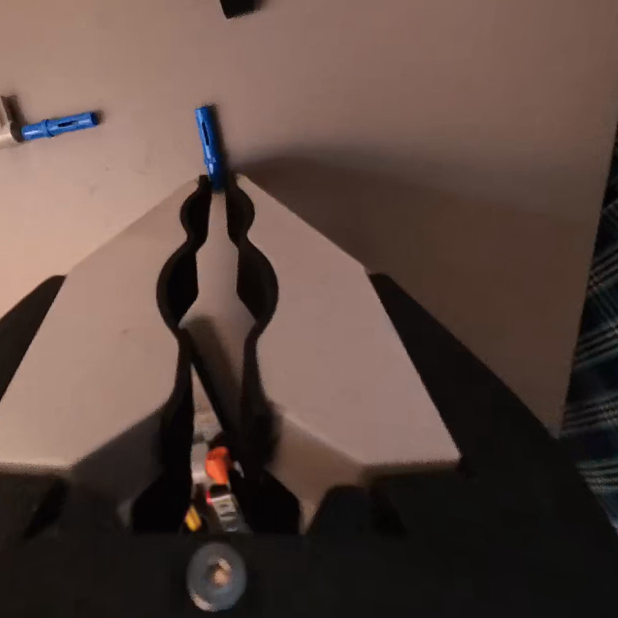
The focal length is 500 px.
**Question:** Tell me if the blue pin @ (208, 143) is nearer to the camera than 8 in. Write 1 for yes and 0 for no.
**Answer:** 1

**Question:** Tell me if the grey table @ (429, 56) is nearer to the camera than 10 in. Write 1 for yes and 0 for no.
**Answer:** 1

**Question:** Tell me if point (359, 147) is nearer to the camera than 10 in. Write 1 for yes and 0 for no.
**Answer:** 1

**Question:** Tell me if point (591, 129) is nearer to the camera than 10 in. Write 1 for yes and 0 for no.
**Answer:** 1

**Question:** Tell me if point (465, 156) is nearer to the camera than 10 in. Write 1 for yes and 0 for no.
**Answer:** 1

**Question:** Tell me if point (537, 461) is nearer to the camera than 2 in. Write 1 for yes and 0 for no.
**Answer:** 0

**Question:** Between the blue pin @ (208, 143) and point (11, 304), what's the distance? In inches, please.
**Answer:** 3.7

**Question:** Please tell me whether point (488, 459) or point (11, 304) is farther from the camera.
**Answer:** point (11, 304)

